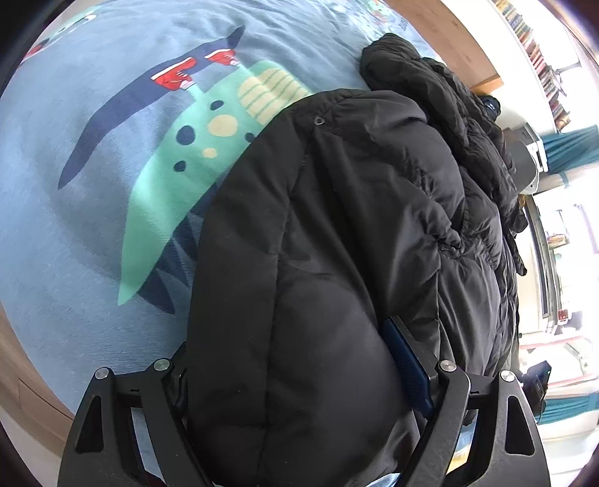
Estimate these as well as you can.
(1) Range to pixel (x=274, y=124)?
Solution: It's 12.0 cm away.
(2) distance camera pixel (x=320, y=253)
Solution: Around 10.5 cm.
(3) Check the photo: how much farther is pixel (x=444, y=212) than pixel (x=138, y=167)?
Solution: Roughly 4.3 cm farther from the camera.
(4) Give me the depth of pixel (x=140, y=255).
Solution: About 9.2 cm from the camera.
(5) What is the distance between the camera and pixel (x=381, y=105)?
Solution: Around 13.5 cm.
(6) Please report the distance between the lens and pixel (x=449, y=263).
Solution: Close to 14.6 cm.
